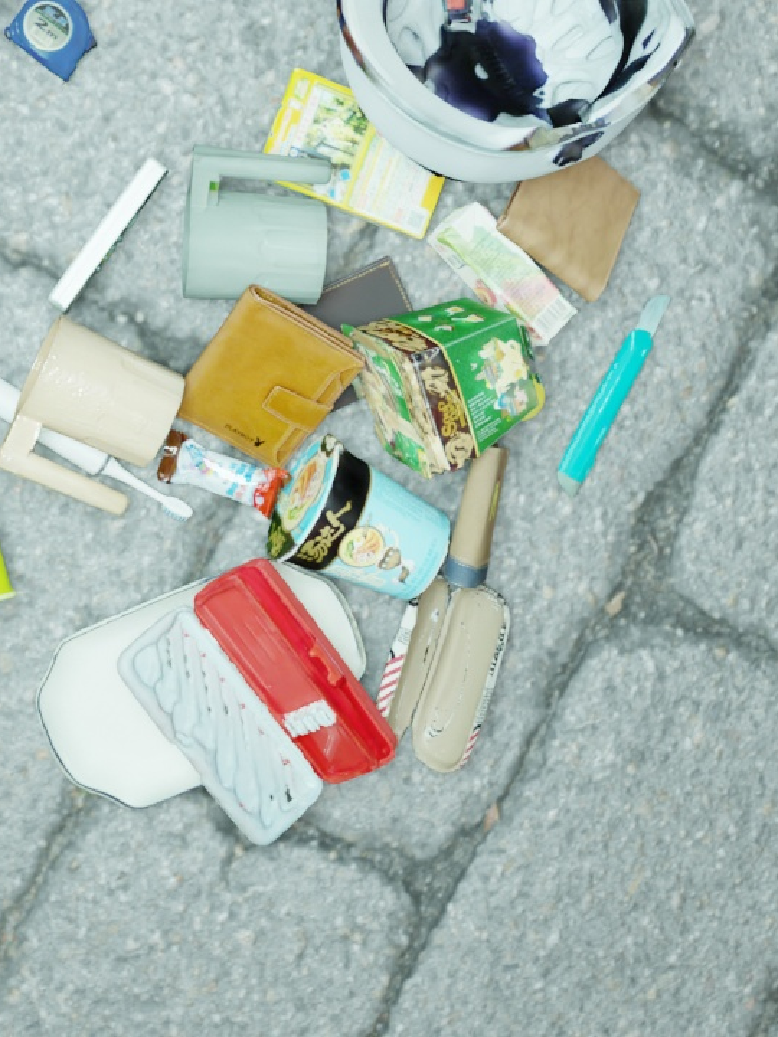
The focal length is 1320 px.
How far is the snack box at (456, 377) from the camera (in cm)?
102.0
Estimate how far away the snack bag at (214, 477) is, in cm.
105.6
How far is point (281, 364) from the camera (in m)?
1.005
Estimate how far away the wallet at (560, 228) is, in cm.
104.2
